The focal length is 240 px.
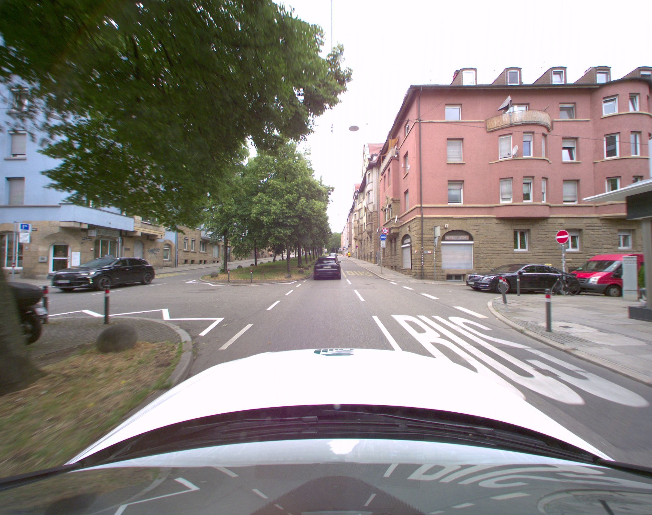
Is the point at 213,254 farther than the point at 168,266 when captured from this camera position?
Yes

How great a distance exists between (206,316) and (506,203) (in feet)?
67.5

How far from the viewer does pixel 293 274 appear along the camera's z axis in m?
19.3

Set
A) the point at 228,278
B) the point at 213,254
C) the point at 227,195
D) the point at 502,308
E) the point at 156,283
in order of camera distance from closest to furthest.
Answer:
the point at 227,195
the point at 502,308
the point at 156,283
the point at 228,278
the point at 213,254

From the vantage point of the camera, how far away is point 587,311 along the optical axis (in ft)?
21.9

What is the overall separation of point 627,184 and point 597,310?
3255 millimetres

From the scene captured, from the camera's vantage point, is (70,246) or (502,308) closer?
(502,308)

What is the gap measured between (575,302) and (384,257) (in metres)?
22.3

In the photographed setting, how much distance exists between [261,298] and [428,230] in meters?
14.1

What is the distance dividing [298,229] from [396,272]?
34.7 feet

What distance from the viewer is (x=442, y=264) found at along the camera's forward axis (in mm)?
18351

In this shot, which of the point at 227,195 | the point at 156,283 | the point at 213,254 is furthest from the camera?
the point at 213,254

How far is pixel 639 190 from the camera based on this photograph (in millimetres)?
5486

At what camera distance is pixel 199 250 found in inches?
1343

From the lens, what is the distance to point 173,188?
4.55 meters

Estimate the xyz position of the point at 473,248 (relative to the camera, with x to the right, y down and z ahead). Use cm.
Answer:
(1079, -60, 1849)

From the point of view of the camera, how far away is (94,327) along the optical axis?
527 centimetres

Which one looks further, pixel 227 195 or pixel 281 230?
pixel 281 230

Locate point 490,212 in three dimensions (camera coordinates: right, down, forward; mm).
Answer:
(12161, -3235, 18492)

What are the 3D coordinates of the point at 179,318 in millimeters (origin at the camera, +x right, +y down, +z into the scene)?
(-3866, 1575, 6248)

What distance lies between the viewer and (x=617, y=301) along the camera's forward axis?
27.2 ft

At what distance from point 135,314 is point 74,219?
1610 cm

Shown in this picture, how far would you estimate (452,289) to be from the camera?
12385 millimetres
